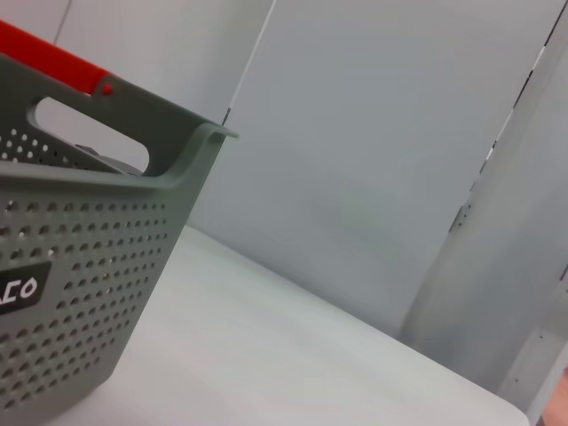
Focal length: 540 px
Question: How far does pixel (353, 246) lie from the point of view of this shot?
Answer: 33.5 in.

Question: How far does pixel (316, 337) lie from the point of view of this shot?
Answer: 25.5 in.

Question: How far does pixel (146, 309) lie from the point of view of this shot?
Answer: 20.4 in.

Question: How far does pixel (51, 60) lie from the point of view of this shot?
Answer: 16.5 in.

